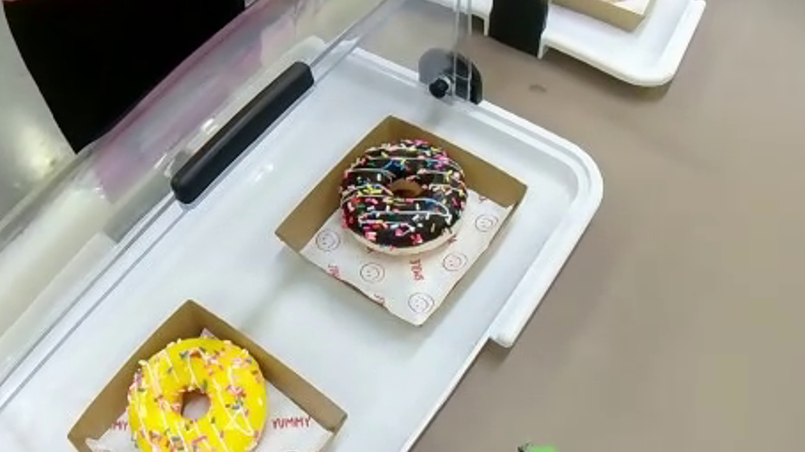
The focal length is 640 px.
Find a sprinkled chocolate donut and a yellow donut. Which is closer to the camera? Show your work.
Sprinkled chocolate donut: at (403, 194), depth ≈ 45.6 cm
Yellow donut: at (213, 367), depth ≈ 40.8 cm
Comparison: 40.8 < 45.6
Answer: yellow donut
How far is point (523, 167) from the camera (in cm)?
48.9
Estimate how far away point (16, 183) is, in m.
1.850
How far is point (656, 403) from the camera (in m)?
0.400
